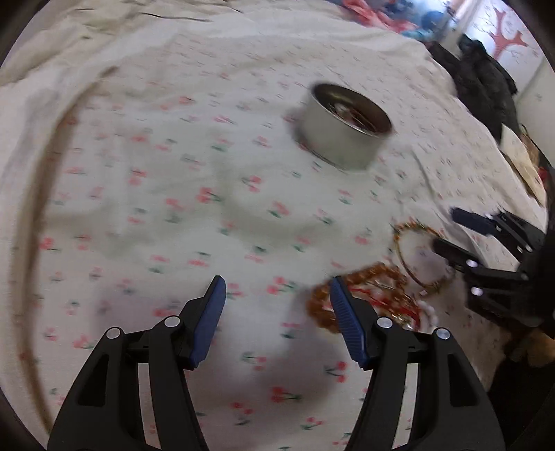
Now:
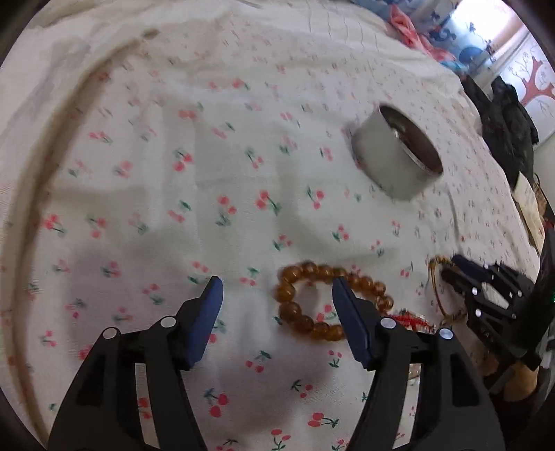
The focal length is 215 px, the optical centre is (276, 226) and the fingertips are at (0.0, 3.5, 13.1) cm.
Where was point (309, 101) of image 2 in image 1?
[249, 100]
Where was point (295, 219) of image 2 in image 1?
[235, 205]
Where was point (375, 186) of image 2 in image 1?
[321, 161]
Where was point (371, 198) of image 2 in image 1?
[316, 173]
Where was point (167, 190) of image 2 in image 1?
[128, 203]
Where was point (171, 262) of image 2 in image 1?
[136, 259]
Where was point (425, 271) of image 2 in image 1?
[389, 234]
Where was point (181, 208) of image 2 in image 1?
[139, 214]
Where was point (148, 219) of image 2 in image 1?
[116, 228]
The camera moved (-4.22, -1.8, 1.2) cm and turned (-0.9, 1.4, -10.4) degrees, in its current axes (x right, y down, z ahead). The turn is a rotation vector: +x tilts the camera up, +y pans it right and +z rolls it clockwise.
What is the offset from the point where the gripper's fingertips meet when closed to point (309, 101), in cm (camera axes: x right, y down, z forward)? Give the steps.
Same point in image 1: (249, 100)
Lens distortion: too large to triangulate
Depth by eye ≈ 18.2 cm
Right of the camera ≈ 3.3 cm
Down from the camera ≈ -12.1 cm
Offset = (right, down, depth) - fingertips = (3.3, -12.1, 18.2) - (0.0, 3.5, 13.1) = (3.3, -15.6, 5.1) cm
Between the fingers? no
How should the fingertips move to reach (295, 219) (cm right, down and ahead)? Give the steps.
Same point in image 1: (235, 205)
Lens distortion: small
Corrected for the turn = (235, 205) rotated by (0.9, -1.4, 10.4) degrees = (234, 194)
Shift in x = 234 - 295 = -61 px
Pixels from centre = 234 - 276 = -42 px
Depth = (focal length × move right - pixels from centre × move ahead) / shift = (215 × (-4.22) - (-42) × 1.2) / (-61) = (-907.3 - (-50.4)) / (-61) = -856.9 / (-61) = 14.0 cm
Right of the camera = (x - centre x) × depth / focal length = (295 - 276) × 14.0 / 215 = 1.2 cm
Down from the camera = (y - centre y) × depth / focal length = (219 - 226) × 14.0 / 215 = -0.5 cm
Offset = (right, down, depth) - fingertips = (1.2, -0.5, 14.0) - (0.0, 3.5, 13.1) = (1.2, -4.0, 0.9) cm
Between the fingers? no
